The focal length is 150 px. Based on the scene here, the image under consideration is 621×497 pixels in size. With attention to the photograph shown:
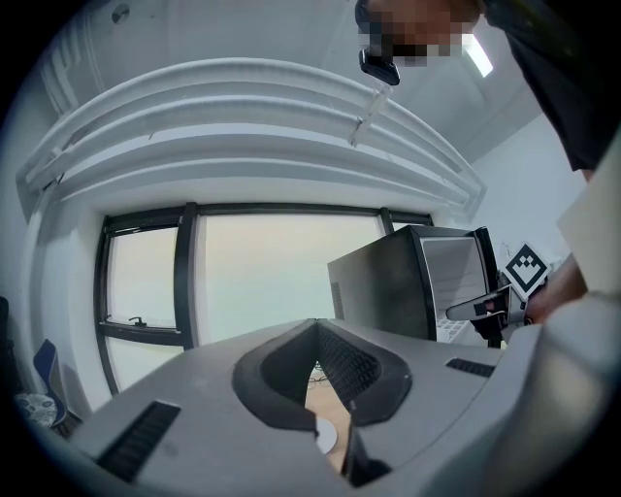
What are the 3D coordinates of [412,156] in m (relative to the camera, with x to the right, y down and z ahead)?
(0.806, -0.743, 0.937)

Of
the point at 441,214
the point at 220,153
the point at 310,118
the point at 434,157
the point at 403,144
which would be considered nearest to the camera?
the point at 310,118

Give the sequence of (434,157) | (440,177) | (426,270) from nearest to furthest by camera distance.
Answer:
1. (426,270)
2. (434,157)
3. (440,177)

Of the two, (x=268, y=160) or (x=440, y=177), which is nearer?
(x=268, y=160)

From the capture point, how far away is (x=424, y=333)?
0.572ft

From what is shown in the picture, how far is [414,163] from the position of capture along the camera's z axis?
1.007 metres

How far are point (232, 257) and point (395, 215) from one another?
1.531 m

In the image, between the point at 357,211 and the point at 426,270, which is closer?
the point at 426,270

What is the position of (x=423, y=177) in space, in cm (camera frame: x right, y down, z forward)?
(114.0, -73.8, 121.8)

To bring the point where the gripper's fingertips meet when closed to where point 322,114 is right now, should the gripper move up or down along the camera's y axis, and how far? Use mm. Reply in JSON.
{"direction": "up", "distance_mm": 783}

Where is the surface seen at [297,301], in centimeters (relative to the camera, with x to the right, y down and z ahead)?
(-10.5, 35.4, 94.3)

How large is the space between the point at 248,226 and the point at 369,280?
93.3cm

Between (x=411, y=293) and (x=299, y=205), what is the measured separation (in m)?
1.039

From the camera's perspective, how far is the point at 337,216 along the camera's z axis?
1.235m

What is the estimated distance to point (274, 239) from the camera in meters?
1.024

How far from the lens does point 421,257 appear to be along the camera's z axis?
0.654 feet

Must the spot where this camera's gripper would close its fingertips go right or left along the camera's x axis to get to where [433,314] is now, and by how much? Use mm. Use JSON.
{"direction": "right", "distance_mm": 178}

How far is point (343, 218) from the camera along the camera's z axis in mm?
1250

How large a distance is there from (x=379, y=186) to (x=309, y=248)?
2.472 ft

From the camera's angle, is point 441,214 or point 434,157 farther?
point 441,214

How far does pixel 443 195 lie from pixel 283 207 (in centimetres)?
196.5

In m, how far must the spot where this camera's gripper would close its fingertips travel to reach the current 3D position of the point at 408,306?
0.183

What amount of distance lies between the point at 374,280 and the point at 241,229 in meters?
0.959

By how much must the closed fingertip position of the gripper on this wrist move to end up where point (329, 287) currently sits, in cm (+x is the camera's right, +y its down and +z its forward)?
(10.9, 23.0, 91.9)

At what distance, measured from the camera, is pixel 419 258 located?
198 mm

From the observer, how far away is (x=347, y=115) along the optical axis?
661 millimetres

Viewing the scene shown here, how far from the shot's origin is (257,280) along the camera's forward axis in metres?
0.914
